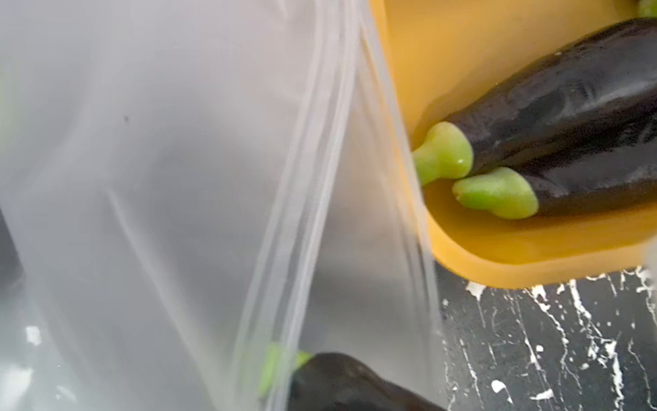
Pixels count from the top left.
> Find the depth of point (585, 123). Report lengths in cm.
22.5
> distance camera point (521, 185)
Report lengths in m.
0.216
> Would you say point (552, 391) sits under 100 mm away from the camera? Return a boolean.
false
